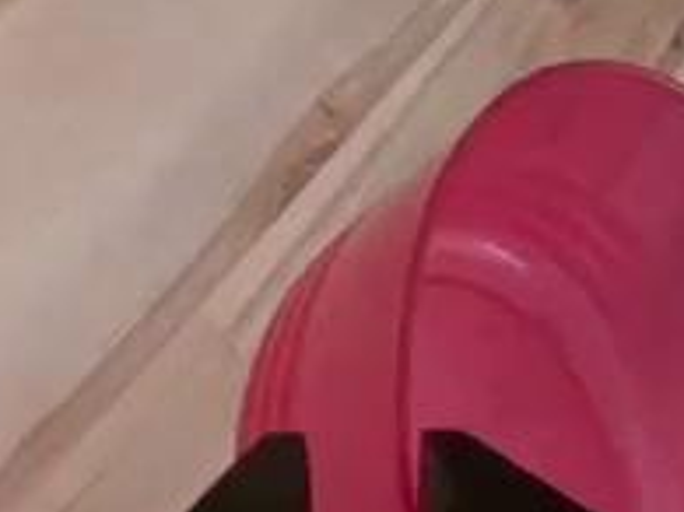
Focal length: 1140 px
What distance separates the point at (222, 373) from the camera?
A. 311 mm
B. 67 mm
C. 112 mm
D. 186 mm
A. 311 mm
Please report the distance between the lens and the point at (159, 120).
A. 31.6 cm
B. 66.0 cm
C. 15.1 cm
A. 31.6 cm
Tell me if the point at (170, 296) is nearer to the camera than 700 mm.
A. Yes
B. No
A. Yes
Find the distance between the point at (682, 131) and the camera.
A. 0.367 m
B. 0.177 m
B. 0.177 m
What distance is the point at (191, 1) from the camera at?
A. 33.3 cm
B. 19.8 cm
A. 33.3 cm
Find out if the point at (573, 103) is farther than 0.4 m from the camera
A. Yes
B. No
B. No
